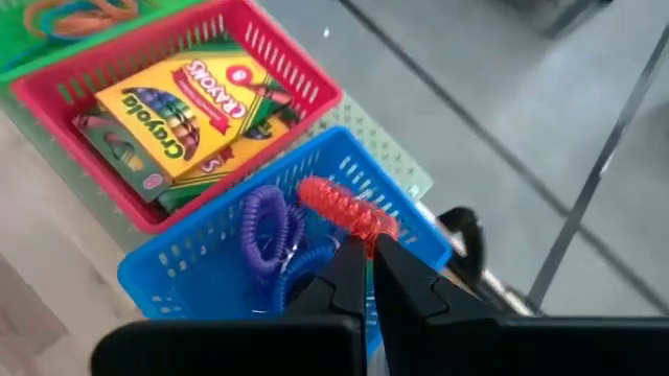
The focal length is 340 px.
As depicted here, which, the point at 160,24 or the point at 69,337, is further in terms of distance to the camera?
the point at 69,337

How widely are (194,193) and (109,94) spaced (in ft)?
0.255

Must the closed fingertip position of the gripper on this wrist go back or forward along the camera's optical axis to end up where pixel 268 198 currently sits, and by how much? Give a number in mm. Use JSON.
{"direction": "forward", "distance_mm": 77}

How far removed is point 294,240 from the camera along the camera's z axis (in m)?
0.204

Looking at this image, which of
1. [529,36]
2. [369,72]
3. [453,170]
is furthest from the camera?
[529,36]

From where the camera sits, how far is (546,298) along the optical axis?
1.358 meters

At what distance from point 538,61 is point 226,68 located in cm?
234.3

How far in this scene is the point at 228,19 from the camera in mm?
241

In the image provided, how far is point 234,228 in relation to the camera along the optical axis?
7.78 inches

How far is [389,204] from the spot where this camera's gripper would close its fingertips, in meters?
0.111

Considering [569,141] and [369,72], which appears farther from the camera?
[569,141]

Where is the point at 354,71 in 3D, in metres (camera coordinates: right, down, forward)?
(0.061, -0.550, 1.603)

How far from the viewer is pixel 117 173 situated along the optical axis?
0.643ft

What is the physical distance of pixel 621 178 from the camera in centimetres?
182.5

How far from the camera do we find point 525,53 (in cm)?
204.6

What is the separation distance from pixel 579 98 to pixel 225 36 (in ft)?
7.792

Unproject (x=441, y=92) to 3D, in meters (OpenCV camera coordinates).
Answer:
(0.503, -0.478, 1.700)

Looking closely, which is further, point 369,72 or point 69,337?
point 369,72

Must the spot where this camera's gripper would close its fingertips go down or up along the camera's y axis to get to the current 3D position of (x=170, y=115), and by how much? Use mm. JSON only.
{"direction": "up", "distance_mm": 62}

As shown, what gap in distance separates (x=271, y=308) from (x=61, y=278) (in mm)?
235

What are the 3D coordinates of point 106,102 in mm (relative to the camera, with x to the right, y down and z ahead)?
(-138, -49, 195)

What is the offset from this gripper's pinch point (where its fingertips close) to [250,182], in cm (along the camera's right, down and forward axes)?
(-6.0, -2.1, 7.3)

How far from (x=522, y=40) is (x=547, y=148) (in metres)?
0.803

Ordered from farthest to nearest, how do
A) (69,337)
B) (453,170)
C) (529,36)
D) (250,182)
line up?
(529,36), (453,170), (69,337), (250,182)

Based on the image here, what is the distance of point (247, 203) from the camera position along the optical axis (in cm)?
18.0

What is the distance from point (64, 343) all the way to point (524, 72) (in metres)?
2.276

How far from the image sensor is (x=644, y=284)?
5.156 feet
